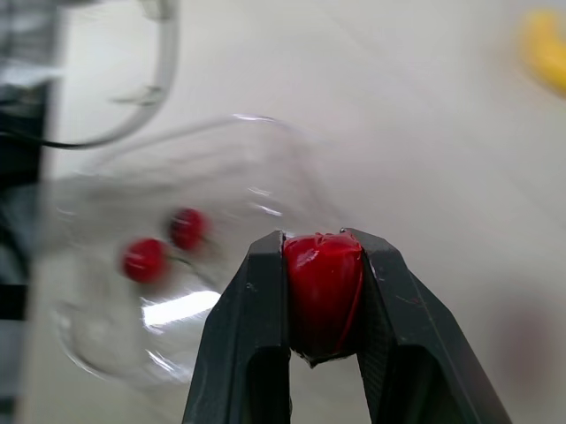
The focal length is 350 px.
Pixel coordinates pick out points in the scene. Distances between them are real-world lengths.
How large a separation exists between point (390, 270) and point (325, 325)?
17 mm

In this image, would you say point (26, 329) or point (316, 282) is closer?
point (316, 282)

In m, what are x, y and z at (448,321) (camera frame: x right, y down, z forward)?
(0.029, 0.020, 0.062)

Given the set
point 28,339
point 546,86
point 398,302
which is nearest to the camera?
point 398,302

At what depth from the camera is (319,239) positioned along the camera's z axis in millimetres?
78

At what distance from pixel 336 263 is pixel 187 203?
242 millimetres

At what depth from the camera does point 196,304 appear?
240mm

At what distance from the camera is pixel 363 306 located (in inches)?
2.86

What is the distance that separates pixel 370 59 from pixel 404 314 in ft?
1.356

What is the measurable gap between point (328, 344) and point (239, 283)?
2.3 centimetres

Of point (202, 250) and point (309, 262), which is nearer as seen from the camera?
point (309, 262)

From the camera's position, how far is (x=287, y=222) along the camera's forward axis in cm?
27.4

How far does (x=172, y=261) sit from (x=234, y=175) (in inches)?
3.73

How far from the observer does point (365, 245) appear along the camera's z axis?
0.078 metres

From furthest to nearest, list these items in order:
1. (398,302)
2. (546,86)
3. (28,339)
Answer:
1. (546,86)
2. (28,339)
3. (398,302)

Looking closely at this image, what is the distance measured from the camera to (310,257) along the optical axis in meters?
0.073

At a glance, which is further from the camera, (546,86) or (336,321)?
(546,86)

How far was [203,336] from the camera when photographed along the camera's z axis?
0.063m

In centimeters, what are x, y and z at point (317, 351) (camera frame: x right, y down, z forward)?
(0.7, 2.9, 7.3)

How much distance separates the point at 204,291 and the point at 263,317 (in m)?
0.195

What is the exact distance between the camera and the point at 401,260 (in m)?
0.073

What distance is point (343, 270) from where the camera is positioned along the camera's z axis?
7.2 centimetres

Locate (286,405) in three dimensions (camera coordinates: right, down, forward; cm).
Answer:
(0.0, 3.5, 6.2)
